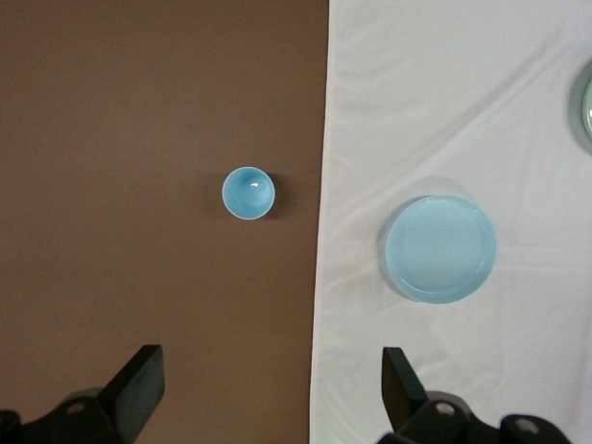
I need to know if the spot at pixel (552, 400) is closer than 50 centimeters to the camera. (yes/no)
No
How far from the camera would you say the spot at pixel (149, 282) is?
64.3 centimeters
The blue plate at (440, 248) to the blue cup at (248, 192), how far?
33.9 centimeters
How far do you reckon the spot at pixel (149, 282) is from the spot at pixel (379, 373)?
43.8 centimeters
